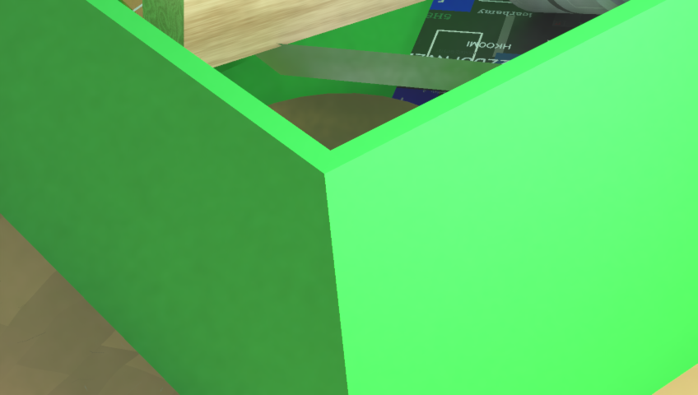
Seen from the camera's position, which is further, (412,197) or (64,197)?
(64,197)

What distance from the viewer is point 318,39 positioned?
0.986 m

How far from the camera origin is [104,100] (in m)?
0.637

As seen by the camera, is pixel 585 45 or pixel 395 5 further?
pixel 395 5

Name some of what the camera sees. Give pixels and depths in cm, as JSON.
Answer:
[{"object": "plate", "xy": [373, 67], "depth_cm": 74.8}]

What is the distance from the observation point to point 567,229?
0.596m

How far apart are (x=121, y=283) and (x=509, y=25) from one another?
350 mm

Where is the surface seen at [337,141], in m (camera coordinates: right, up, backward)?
(-0.006, 0.032, -0.837)

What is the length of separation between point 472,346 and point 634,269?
0.095 meters

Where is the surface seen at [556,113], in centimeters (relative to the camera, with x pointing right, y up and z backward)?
(8.0, 3.2, -55.7)

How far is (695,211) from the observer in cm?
65.1

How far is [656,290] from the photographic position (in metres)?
0.661

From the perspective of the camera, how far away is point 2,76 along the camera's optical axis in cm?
74.3

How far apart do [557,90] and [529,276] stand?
0.085m

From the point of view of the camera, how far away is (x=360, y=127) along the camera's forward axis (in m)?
0.838

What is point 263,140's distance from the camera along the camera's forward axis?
0.521 meters

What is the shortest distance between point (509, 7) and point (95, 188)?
0.377 m

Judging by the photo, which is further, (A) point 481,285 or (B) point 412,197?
(A) point 481,285
